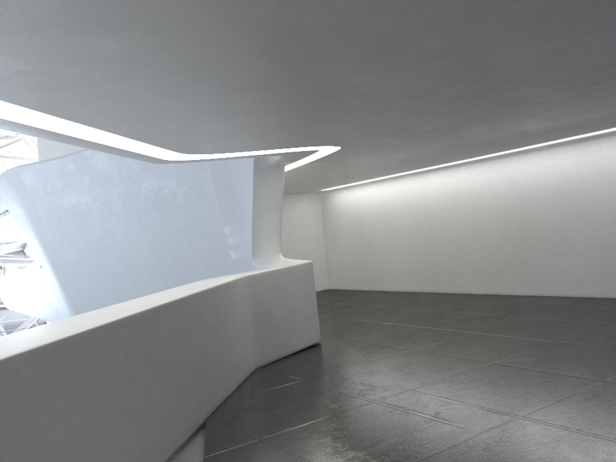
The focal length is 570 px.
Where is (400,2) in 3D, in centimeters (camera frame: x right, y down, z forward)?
(66, -164, 408)

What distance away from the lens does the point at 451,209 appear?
682 inches

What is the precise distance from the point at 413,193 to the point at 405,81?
12.3 meters

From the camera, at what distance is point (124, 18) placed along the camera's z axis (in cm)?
368

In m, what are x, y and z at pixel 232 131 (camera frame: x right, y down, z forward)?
(-1.03, -1.36, 7.78)

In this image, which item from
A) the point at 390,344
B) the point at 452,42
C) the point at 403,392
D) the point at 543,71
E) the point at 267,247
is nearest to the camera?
the point at 452,42

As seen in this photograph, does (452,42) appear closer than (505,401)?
Yes

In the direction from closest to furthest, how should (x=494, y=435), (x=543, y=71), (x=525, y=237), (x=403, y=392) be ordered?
(x=494, y=435) → (x=543, y=71) → (x=403, y=392) → (x=525, y=237)

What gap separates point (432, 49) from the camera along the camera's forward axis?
5.38 meters

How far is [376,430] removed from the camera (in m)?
6.48

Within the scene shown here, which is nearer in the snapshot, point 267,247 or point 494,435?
point 494,435

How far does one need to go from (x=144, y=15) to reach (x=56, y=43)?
2.41 feet

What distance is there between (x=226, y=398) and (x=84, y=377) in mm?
3833

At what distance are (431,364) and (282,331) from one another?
2997 millimetres

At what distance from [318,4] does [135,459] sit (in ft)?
14.8

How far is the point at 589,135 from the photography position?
13.2 meters

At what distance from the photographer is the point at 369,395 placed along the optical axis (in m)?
7.84

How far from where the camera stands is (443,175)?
57.2 ft

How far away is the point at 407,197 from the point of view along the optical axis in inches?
737

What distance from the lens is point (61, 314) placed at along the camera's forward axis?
20.8 metres

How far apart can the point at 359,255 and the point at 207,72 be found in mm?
16330

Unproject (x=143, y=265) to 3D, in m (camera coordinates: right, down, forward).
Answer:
(-5.04, 1.04, 17.41)

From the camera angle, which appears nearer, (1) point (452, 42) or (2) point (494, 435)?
(1) point (452, 42)
